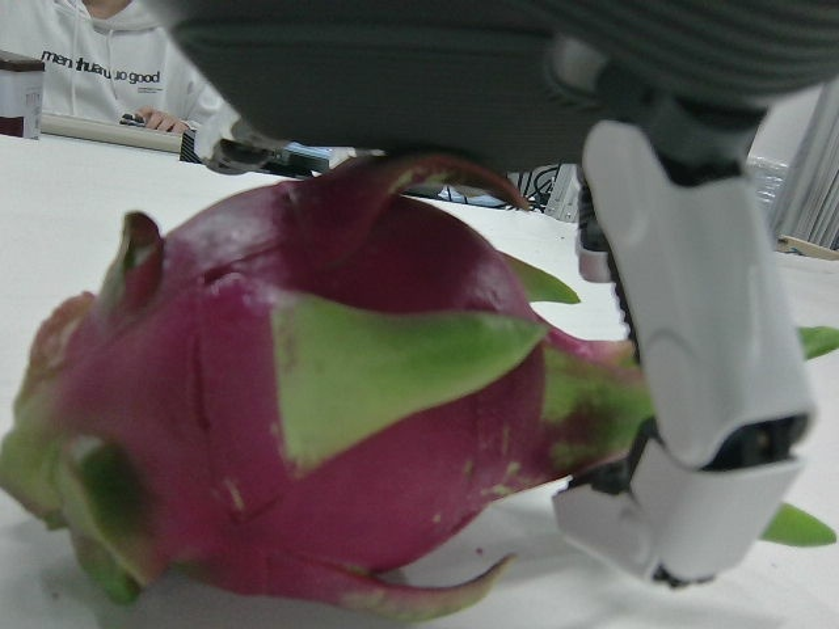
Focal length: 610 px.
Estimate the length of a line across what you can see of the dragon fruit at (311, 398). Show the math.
Actual size ≈ 12.7 cm
Endpoints: (116, 599), (514, 190)
Size in pixels = √((514 − 116)² + (599 − 190)²) = 571 px
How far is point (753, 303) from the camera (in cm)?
7.9
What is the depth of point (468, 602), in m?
0.157
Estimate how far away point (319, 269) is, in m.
0.115
